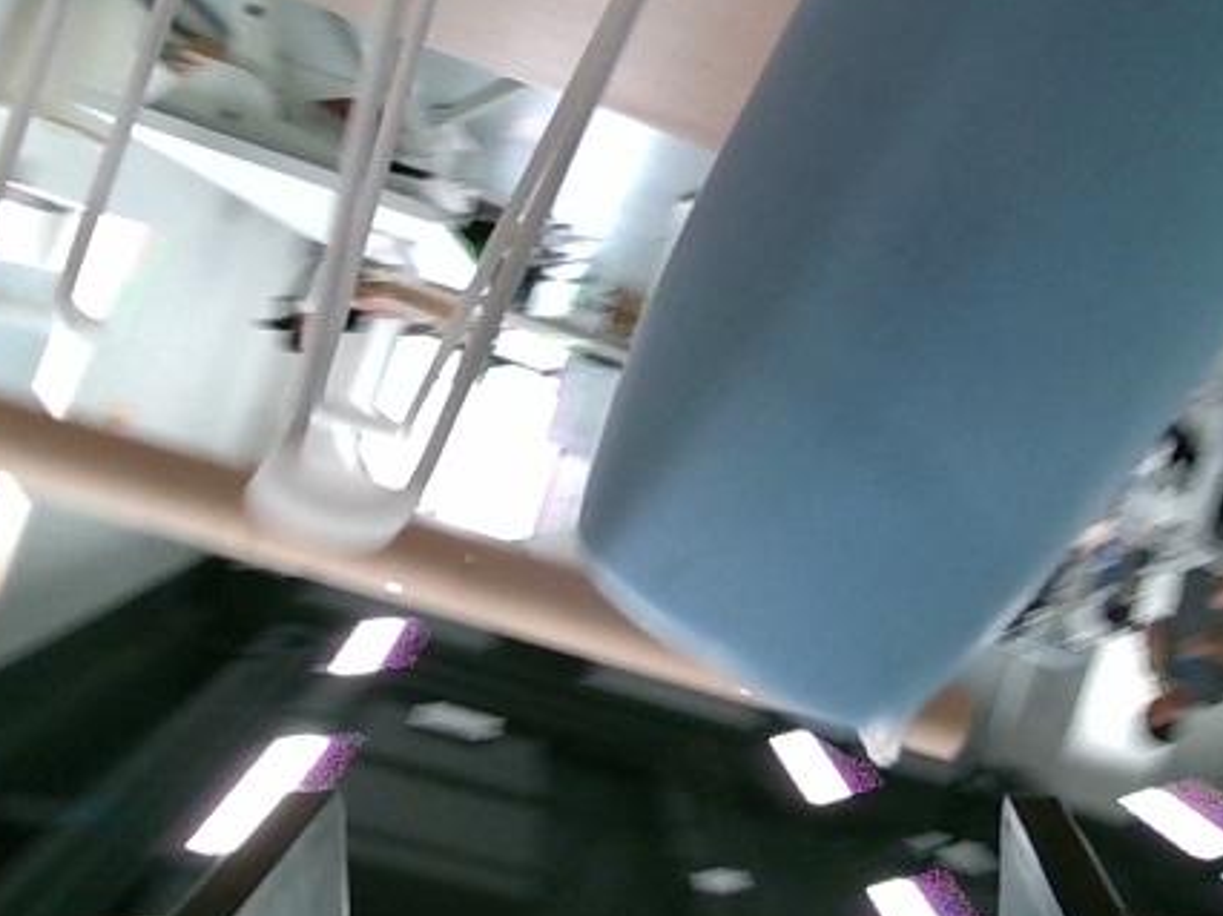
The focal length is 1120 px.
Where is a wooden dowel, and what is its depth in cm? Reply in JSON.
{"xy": [167, 463], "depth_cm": 17.7}
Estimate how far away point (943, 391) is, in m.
0.129
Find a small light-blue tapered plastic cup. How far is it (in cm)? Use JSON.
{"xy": [974, 265], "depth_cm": 12.7}
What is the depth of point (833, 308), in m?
0.131
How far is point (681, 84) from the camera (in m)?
0.464
